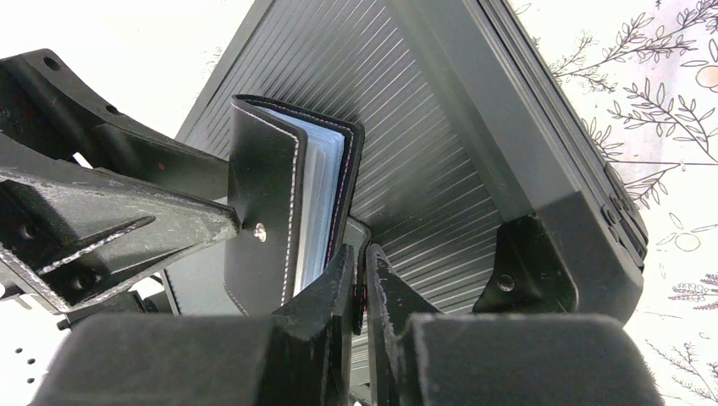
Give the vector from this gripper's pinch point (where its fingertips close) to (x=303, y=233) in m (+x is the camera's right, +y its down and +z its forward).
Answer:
(-0.022, -0.008, -0.008)

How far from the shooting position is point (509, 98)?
12.0 cm

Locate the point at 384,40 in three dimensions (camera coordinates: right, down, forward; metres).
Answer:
(0.009, -0.064, 0.140)

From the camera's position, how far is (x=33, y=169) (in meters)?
0.139

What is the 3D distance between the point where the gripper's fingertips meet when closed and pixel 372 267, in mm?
37

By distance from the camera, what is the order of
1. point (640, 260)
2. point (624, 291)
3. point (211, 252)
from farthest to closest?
point (211, 252)
point (640, 260)
point (624, 291)

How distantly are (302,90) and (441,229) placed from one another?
93 mm

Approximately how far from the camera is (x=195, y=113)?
24.0 cm

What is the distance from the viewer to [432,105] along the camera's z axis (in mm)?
133

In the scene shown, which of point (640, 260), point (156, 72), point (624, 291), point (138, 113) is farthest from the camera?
point (138, 113)

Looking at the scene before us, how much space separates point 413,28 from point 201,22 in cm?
33.9

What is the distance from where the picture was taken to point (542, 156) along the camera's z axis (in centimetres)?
11.7

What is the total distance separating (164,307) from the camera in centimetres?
46.4

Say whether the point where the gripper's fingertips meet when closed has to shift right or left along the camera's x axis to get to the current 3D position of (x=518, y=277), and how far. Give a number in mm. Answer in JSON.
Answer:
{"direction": "right", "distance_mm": 53}

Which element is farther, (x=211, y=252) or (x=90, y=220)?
(x=211, y=252)

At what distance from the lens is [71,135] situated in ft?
0.594

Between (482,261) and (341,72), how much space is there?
0.316 ft

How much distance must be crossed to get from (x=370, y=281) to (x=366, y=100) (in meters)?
0.081

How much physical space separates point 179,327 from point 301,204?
0.106 meters

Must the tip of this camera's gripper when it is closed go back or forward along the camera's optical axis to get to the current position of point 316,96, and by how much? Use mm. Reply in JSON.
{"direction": "forward", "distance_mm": 19}

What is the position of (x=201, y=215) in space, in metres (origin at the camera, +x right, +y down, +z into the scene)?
(-0.073, 0.004, 0.165)

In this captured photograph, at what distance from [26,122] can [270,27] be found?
0.401 feet

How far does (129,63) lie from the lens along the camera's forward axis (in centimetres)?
50.6

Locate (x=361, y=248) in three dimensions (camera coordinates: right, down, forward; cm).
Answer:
(0.0, 1.8, 16.1)

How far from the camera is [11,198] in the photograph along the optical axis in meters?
0.144

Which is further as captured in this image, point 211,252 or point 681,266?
point 211,252

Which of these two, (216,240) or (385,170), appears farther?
(216,240)
